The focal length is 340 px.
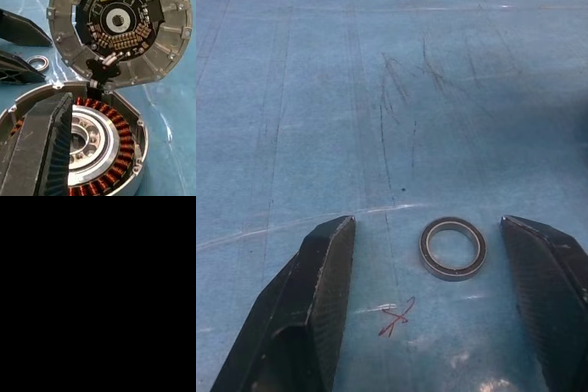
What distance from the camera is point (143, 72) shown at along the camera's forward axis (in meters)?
0.22

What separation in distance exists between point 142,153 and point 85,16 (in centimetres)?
9.4

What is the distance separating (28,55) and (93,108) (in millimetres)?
109

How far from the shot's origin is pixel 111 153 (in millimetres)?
200

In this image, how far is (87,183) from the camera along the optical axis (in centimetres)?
18.9

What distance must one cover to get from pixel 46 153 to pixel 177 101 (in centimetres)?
21.0

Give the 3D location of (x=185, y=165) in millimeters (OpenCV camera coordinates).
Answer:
(58, 45, 226)

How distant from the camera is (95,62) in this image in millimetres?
225

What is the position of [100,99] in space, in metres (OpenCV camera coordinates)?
(0.002, 0.001, 0.234)

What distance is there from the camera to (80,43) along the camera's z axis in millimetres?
225

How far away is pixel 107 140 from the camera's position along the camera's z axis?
0.21 metres

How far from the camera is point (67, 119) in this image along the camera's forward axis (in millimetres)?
92

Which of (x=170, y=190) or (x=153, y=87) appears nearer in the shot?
(x=170, y=190)

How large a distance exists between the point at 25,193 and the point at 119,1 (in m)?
0.17

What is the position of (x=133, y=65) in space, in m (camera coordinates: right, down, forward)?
(0.024, -0.022, 0.222)

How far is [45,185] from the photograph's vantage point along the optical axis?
0.217 feet

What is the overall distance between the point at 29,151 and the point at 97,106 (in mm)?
158

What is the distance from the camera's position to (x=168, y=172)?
0.22m

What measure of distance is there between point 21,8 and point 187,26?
220mm
